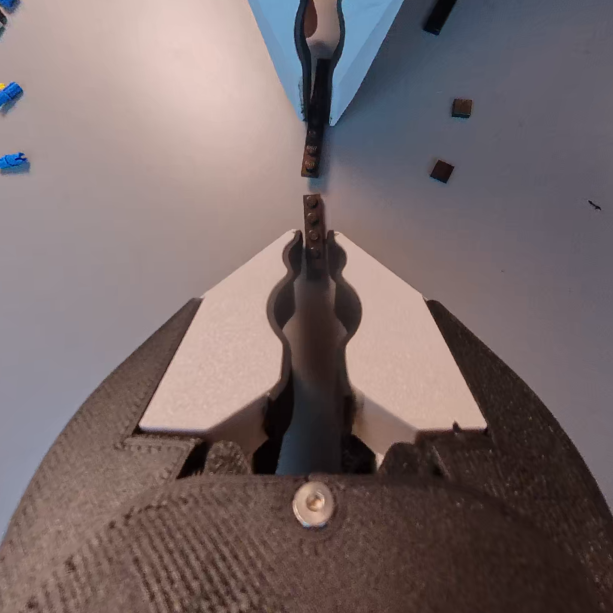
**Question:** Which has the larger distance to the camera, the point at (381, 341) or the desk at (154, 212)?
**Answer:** That's the desk at (154, 212).

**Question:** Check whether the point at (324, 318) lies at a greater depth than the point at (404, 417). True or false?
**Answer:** true

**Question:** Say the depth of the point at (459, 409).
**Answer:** I'd estimate 69 mm.

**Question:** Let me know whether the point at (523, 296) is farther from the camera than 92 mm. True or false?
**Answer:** true

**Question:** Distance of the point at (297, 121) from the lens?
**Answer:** The camera is 160 mm from the point at (297, 121).

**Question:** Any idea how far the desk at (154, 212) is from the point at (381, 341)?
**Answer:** ~132 mm

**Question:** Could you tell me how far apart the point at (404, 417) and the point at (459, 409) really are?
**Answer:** That's roughly 11 mm.

